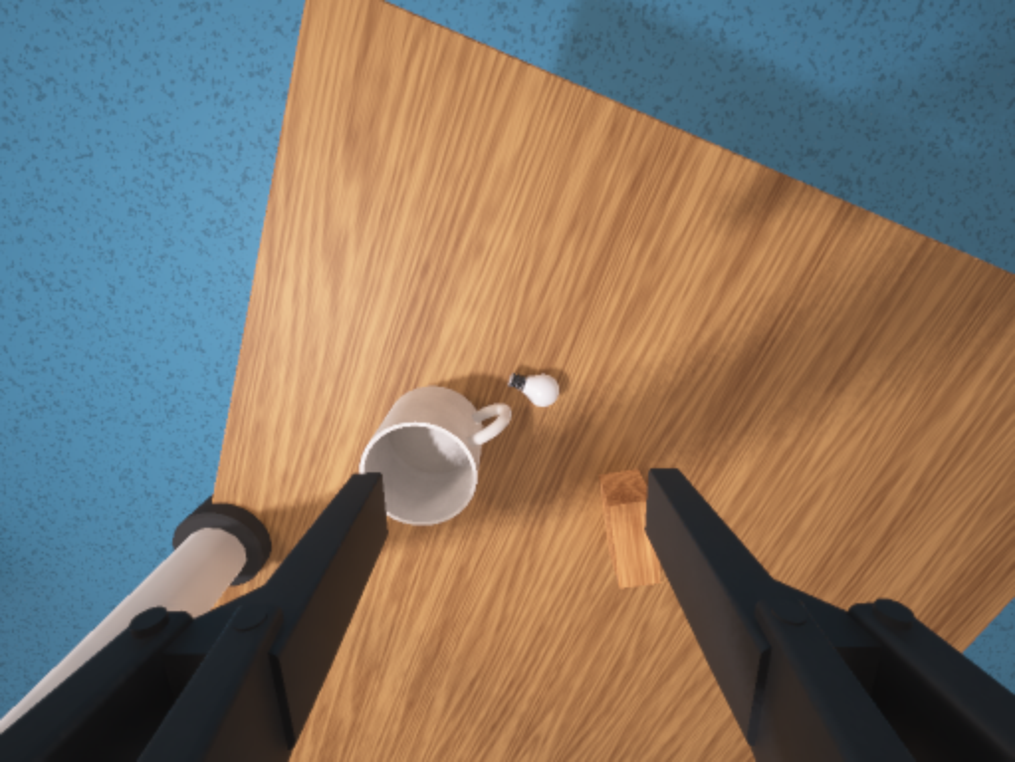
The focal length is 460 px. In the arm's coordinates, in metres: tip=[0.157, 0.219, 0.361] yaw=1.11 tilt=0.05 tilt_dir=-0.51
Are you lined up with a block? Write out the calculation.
Block: pixel (629, 528)
Where the gripper would land: (512, 307)
Offset right in the image ≈ 0.100 m
Offset up in the image ≈ -0.188 m
Image right, in the arm's axes = (cos(yaw), sin(yaw)) = (cos(1.11), sin(1.11)) = (0.445, 0.896)
Image up, in the arm's axes = (-sin(yaw), cos(yaw)) = (-0.896, 0.445)
Move = offset right * image right + offset up * image up = 0.100 * (0.445, 0.896) + (-0.188) * (-0.896, 0.445) = (0.213, 0.006) m
Target = tip + move = (0.157, 0.219) + (0.213, 0.006) = (0.370, 0.225) m
Length of the move = sqrt(0.213^2 + 0.006^2) = 0.213 m
Lined up (within 0.02 m)? 0.213 >= 0.02, so no
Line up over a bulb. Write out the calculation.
Bulb: pixel (536, 387)
Where the gripper would land: (512, 307)
Offset right in the image ≈ 0.019 m
Offset up in the image ≈ -0.065 m
Image right, in the arm's axes = (cos(yaw), sin(yaw)) = (cos(1.11), sin(1.11)) = (0.445, 0.896)
Image up, in the arm's axes = (-sin(yaw), cos(yaw)) = (-0.896, 0.445)
Move = offset right * image right + offset up * image up = 0.019 * (0.445, 0.896) + (-0.065) * (-0.896, 0.445) = (0.067, -0.012) m
Target = tip + move = (0.157, 0.219) + (0.067, -0.012) = (0.224, 0.207) m
Length of the move = sqrt(0.067^2 + (-0.012)^2) = 0.068 m
Lined up before moving (within 0.02 m)? 0.068 >= 0.02, so no
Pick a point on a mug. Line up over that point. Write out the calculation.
Mug: pixel (429, 455)
Where the gripper would land: (512, 307)
Offset right in the image ≈ -0.082 m
Offset up in the image ≈ -0.139 m
Image right, in the arm's axes = (cos(yaw), sin(yaw)) = (cos(1.11), sin(1.11)) = (0.445, 0.896)
Image up, in the arm's axes = (-sin(yaw), cos(yaw)) = (-0.896, 0.445)
Move = offset right * image right + offset up * image up = -0.082 * (0.445, 0.896) + (-0.139) * (-0.896, 0.445) = (0.088, -0.135) m
Target = tip + move = (0.157, 0.219) + (0.088, -0.135) = (0.245, 0.084) m
Length of the move = sqrt(0.088^2 + (-0.135)^2) = 0.161 m
Lined up before moving (within 0.02 m)? 0.161 >= 0.02, so no
